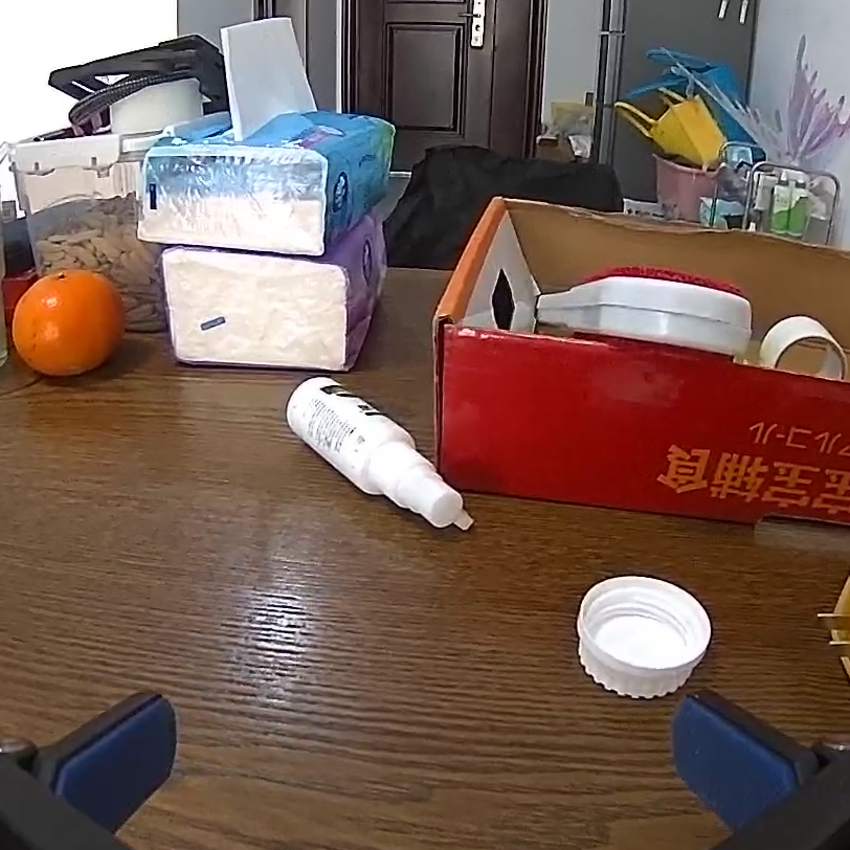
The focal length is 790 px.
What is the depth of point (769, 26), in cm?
219.6
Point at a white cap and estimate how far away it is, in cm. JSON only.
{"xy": [642, 630], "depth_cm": 23.4}
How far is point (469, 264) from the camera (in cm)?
33.5
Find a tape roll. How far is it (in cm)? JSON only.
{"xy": [787, 333], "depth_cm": 38.2}
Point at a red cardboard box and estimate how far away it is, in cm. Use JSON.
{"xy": [537, 414], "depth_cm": 29.1}
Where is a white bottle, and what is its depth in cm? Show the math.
Position in the image: (328, 418)
Edges: (360, 489), (404, 429)
Size in pixels = √((404 - 360)² + (489 - 429)²) = 74 px
Real size ≈ 2.9 cm
Distance = focal length · real size / size in pixels = 790 · 2.9 / 74 = 31.0 cm
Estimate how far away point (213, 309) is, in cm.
39.3
